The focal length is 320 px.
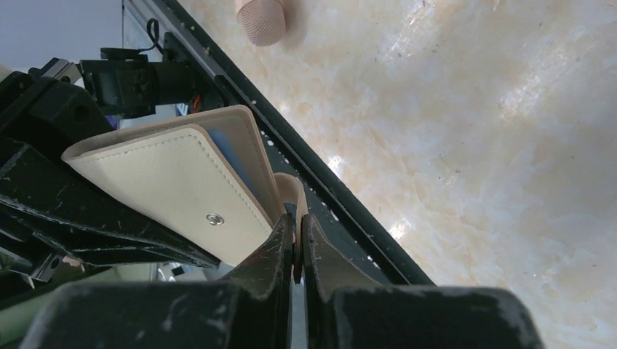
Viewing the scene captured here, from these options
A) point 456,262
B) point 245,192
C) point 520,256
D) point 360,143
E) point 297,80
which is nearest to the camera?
point 245,192

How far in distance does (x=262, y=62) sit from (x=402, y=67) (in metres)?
0.185

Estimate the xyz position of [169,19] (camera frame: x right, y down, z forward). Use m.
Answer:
(-0.227, -0.256, 0.509)

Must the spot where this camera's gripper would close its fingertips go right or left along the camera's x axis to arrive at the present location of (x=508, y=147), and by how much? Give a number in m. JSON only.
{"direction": "right", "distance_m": 0.140}

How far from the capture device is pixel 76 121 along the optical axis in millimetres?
136

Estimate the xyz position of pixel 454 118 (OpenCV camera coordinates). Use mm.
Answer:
(109, -44, 233)

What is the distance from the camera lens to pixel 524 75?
0.644 feet

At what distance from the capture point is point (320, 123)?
1.089 ft

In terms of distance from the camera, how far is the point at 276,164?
1.322 feet

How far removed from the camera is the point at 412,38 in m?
0.240

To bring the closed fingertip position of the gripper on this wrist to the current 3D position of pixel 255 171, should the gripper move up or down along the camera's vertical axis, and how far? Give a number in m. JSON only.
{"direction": "up", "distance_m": 0.023}

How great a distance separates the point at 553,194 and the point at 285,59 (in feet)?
0.893

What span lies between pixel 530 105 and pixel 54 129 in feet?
0.848

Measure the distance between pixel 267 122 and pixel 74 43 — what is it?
51.8 cm

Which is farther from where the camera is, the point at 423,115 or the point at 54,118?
the point at 423,115

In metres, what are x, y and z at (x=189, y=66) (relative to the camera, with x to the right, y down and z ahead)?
(-0.181, -0.168, 0.476)

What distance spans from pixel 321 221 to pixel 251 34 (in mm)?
214

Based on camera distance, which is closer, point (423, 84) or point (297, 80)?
point (423, 84)

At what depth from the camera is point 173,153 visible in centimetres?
11.5

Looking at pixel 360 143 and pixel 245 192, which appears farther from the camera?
pixel 360 143

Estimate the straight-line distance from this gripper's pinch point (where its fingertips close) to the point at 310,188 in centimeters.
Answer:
21.8

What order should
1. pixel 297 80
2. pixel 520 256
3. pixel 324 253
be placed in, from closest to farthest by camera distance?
pixel 324 253, pixel 520 256, pixel 297 80

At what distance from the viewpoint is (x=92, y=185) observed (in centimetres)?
14.2

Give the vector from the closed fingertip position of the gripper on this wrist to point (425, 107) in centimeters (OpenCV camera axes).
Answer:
(9.6, -7.5, 9.9)

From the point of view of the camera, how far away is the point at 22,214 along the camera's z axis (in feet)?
0.424

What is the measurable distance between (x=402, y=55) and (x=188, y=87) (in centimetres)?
34.3

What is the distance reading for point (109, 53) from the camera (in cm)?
39.4
